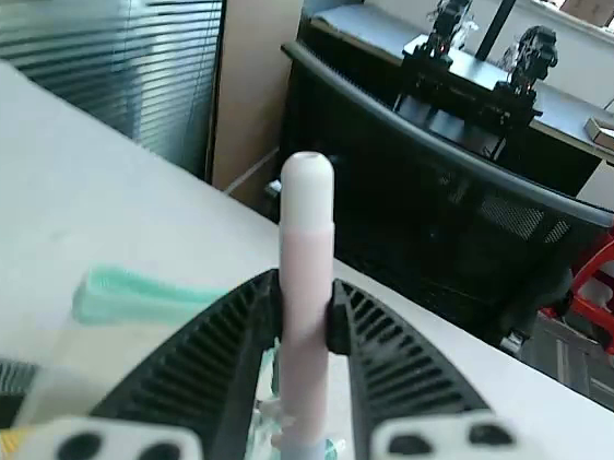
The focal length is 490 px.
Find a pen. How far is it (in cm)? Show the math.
Pixel: (306, 219)
Edges: (281, 310), (326, 311)
Apparent span = √((326 − 281)² + (311 − 310)²) = 45 px
Actual span ≈ 1.2 cm
Depth = focal length × actual span / apparent span = 490 × 1.2 / 45 = 13.1 cm
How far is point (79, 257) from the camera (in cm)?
52.7
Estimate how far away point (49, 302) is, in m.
0.475
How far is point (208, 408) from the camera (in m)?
0.089
